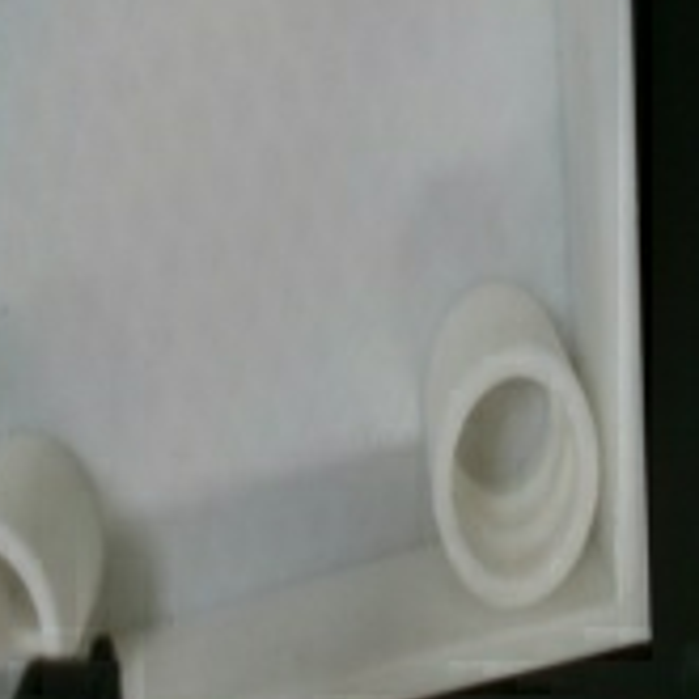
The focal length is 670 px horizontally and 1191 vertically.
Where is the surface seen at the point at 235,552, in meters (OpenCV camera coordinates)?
(-0.029, 0.029, 0.167)

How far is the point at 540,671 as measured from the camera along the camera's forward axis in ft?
0.572

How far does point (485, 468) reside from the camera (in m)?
0.157

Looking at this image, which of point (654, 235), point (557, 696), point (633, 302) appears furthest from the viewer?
point (557, 696)

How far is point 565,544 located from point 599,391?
0.065ft

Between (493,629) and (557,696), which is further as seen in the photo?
(557,696)

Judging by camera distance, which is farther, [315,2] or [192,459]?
[192,459]

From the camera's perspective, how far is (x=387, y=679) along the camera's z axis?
0.143 meters

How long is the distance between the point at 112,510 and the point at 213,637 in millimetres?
31

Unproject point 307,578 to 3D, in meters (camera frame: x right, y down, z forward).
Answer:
(-0.011, 0.032, 0.168)

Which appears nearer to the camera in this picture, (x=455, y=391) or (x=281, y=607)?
(x=455, y=391)

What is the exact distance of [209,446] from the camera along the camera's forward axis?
162mm

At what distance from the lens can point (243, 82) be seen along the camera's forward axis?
14.5cm

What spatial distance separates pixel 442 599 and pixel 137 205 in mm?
85

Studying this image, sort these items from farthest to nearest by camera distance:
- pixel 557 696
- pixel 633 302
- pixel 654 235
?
1. pixel 557 696
2. pixel 654 235
3. pixel 633 302

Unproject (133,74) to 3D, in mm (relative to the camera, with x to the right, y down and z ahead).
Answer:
(-47, -34, 145)

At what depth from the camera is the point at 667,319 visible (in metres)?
0.156

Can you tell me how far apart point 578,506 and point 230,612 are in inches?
3.33

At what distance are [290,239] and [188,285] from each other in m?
0.024

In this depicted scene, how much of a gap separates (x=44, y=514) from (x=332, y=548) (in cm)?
6.6

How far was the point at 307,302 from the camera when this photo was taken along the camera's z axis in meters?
0.154

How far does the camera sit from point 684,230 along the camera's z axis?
0.152m

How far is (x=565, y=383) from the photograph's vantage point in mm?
130
